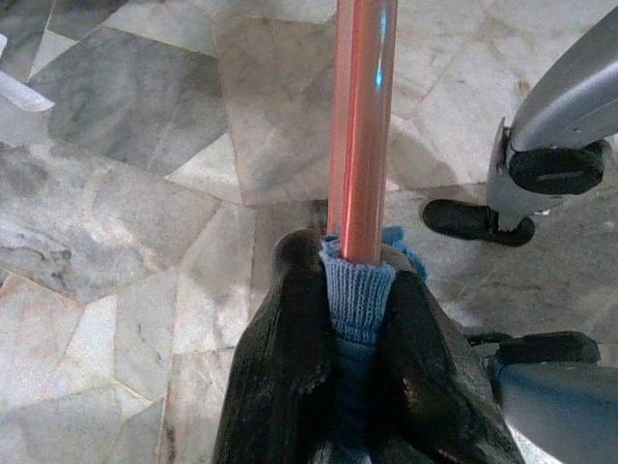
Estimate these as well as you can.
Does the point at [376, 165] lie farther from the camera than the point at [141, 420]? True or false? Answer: False.
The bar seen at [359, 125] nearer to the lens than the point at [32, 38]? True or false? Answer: True.
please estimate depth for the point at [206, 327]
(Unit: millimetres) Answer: 750
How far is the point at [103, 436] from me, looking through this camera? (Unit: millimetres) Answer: 730
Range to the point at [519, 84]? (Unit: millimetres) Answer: 795
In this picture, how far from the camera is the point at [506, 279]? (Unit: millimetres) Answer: 694
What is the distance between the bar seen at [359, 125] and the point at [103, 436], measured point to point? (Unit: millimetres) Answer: 876
